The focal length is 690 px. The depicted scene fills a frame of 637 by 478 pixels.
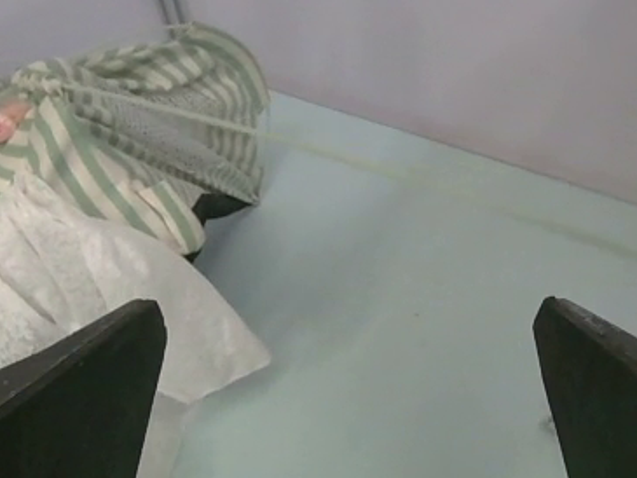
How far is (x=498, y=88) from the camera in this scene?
0.76 m

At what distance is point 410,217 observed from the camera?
0.77 metres

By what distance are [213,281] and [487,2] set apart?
41.5 centimetres

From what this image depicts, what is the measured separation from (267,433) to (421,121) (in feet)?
1.46

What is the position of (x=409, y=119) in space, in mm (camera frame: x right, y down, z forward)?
(117, -154, 875)

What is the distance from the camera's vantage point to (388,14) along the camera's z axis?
79.0 centimetres

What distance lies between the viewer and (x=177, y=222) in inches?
19.03

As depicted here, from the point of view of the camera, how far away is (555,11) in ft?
2.15

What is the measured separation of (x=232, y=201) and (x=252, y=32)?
0.45 metres

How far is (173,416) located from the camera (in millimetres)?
641

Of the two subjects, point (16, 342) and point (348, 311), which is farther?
point (348, 311)

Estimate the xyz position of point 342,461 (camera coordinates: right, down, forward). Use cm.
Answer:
(2.1, 19.0, 58.2)

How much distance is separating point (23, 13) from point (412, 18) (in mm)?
489

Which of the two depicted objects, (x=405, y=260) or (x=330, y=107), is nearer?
(x=405, y=260)

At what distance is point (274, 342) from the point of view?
0.68 metres

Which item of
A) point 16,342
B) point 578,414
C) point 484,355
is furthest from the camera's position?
point 484,355

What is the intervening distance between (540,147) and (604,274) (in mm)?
176

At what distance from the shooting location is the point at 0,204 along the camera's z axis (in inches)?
17.27

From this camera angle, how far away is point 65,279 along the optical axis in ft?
1.49

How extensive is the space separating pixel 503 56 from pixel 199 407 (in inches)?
18.80

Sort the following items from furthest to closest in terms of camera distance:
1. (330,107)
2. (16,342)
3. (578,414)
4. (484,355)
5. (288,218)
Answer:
(330,107) > (288,218) > (484,355) > (16,342) > (578,414)

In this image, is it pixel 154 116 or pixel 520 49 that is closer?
pixel 154 116

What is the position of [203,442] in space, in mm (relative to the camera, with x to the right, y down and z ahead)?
(-103, 182, 618)
